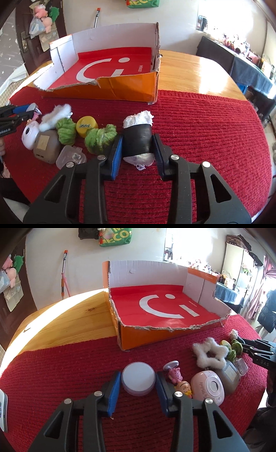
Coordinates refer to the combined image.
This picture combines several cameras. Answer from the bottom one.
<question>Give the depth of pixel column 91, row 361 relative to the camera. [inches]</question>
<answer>Approximately 5.5 in.</answer>
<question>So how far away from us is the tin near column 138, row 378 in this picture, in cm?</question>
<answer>Approximately 11.4 cm.</answer>
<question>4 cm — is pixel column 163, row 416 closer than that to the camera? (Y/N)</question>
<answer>N.</answer>
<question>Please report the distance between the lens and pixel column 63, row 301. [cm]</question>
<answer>Approximately 30.0 cm.</answer>
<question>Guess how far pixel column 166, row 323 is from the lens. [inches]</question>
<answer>Approximately 7.8 in.</answer>
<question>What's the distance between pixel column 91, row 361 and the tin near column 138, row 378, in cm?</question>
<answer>Approximately 7.3 cm.</answer>
